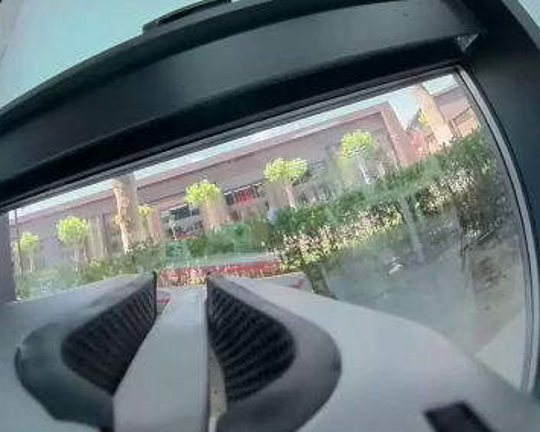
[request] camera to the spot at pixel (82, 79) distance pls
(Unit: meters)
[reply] From the lens, the spot at pixel (82, 79) is about 0.15 meters away.
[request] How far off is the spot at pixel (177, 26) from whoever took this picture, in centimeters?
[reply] The spot at pixel (177, 26) lies at roughly 15 centimeters from the camera.
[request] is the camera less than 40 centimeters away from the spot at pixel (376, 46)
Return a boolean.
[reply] True
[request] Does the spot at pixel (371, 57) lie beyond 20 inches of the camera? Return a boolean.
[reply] False
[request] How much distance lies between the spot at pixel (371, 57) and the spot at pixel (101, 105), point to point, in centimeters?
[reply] Measured in 3D, the distance from the spot at pixel (371, 57) to the spot at pixel (101, 105) is 26 centimeters.
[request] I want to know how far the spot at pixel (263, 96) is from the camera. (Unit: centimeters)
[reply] The spot at pixel (263, 96) appears at a camera distance of 20 centimeters.
